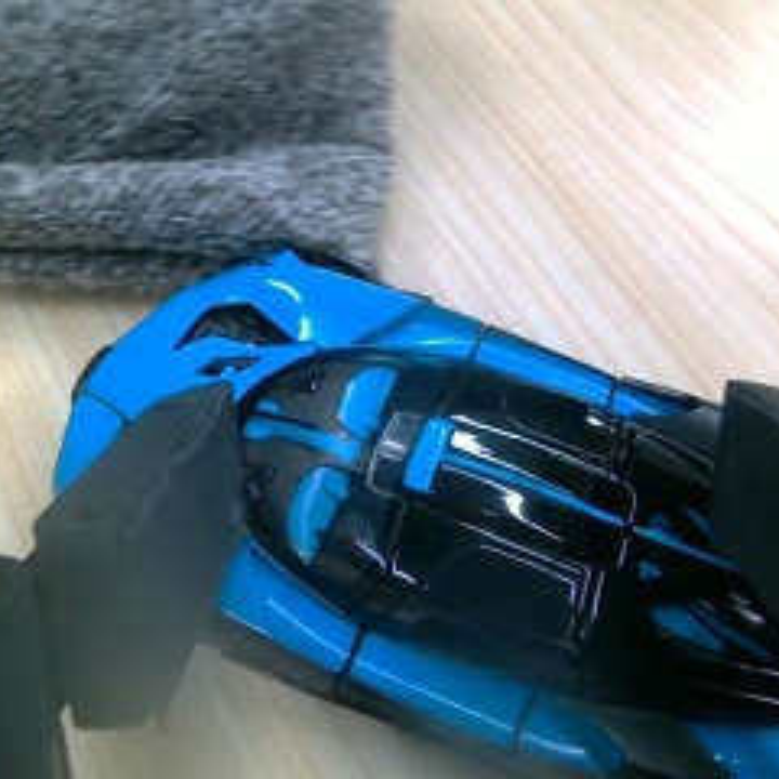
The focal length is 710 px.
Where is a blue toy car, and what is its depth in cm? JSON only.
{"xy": [485, 585], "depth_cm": 8.4}
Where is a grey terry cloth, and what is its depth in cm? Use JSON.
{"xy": [180, 147], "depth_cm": 14.2}
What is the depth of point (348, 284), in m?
0.112
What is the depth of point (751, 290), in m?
0.162
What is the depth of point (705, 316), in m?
0.158
